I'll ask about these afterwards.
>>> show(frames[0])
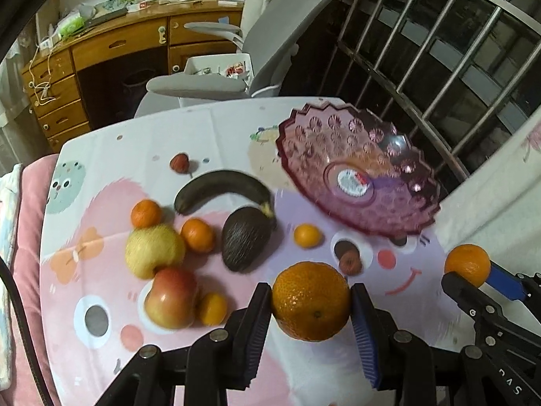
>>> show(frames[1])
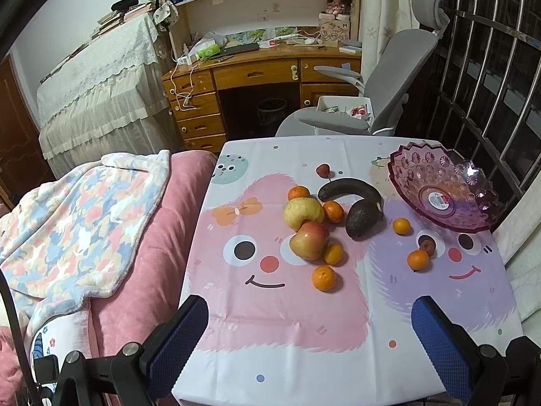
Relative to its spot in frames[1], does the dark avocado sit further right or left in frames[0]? left
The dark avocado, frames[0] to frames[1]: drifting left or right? right
